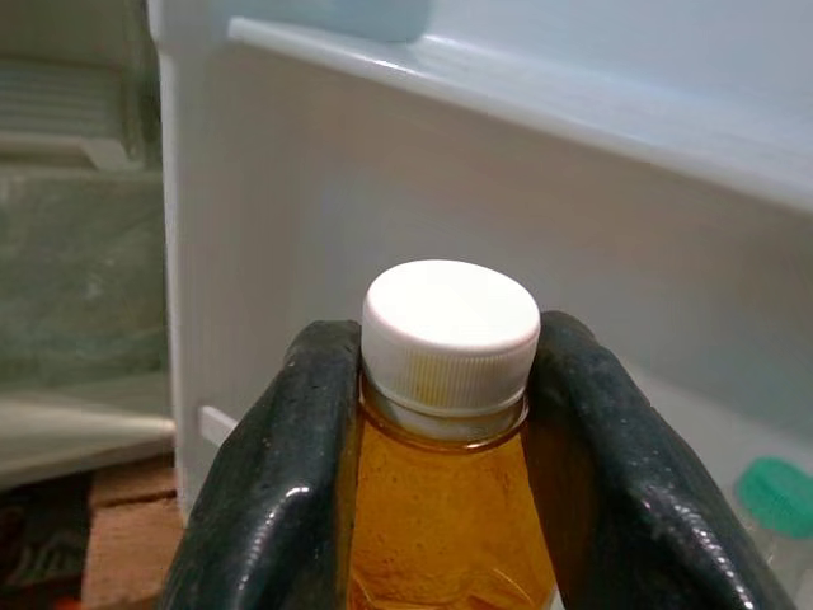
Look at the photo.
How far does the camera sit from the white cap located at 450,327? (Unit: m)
0.074
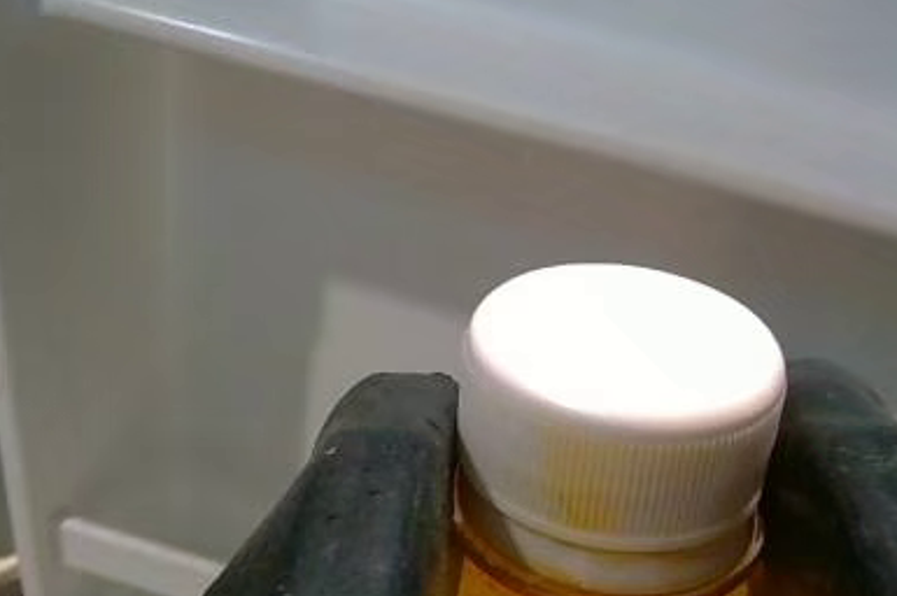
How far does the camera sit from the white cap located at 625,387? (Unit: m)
0.075
